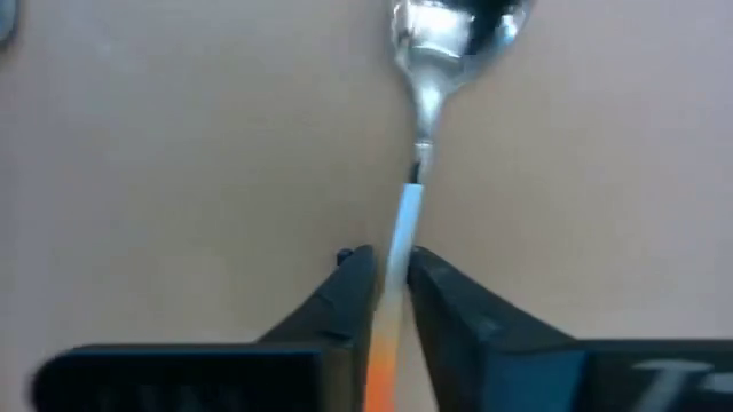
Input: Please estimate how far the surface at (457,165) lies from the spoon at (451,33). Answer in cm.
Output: 4.0 cm.
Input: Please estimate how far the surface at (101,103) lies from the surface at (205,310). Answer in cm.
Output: 6.9 cm.
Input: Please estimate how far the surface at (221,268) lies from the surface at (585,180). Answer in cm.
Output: 12.7 cm.
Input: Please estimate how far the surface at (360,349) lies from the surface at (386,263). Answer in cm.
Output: 5.6 cm.
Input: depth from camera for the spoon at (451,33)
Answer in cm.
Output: 10.9 cm.
